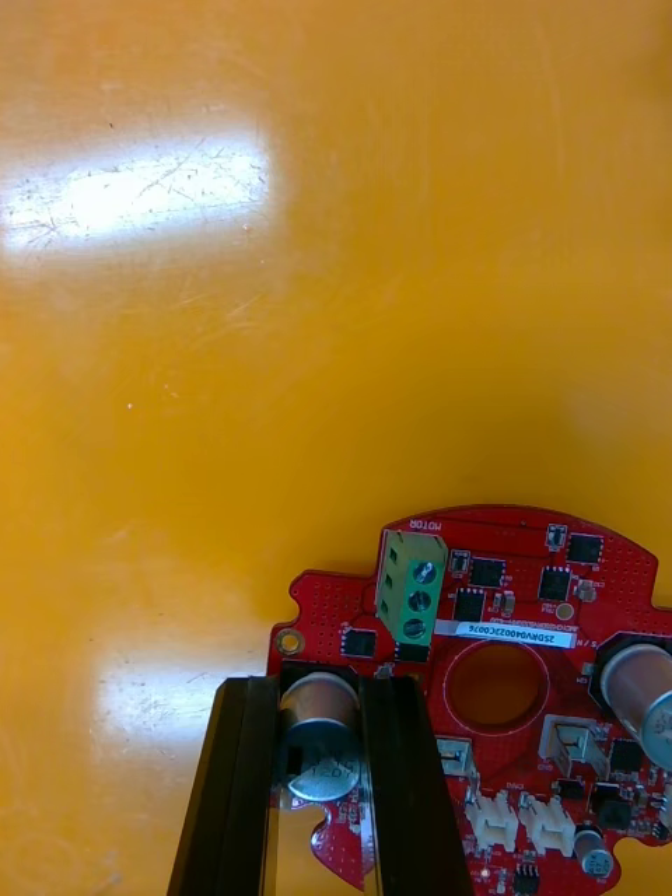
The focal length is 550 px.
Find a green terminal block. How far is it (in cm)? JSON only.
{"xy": [412, 574], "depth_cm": 10.2}
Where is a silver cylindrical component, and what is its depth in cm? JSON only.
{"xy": [588, 847], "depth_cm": 11.5}
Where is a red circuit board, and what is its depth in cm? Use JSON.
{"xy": [622, 580], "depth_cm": 11.1}
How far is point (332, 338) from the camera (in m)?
0.108
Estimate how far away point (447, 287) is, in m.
0.106
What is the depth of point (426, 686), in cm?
11.4
